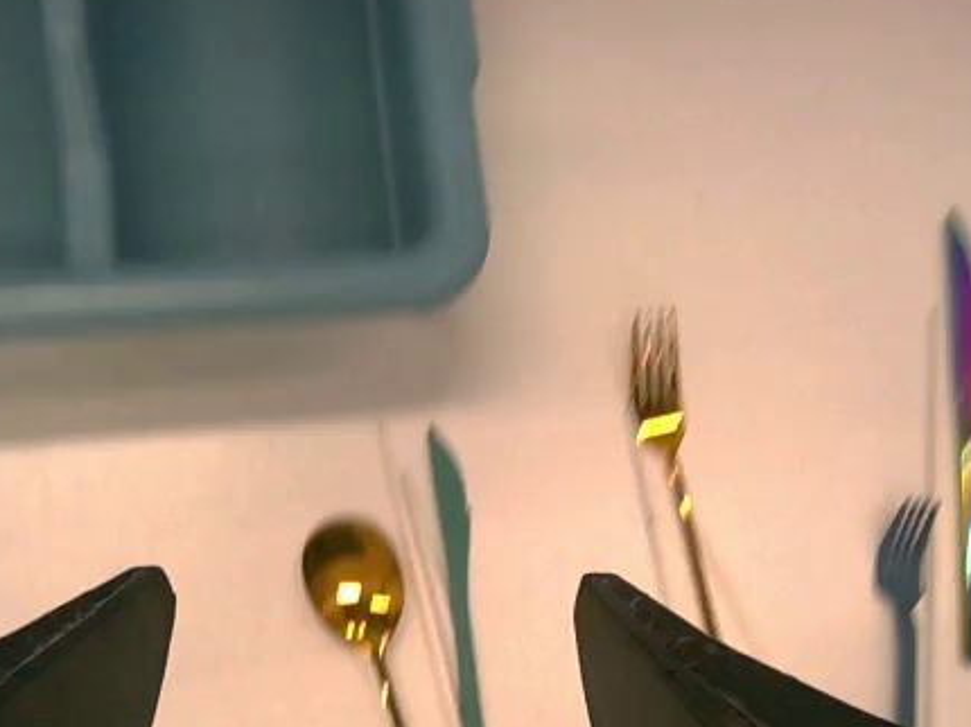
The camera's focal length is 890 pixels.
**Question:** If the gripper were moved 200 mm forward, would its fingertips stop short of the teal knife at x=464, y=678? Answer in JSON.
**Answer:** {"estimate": false}

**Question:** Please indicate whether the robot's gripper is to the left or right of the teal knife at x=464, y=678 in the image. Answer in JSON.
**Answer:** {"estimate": "left"}

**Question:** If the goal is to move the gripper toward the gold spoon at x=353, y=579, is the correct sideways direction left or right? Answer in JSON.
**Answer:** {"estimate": "left"}

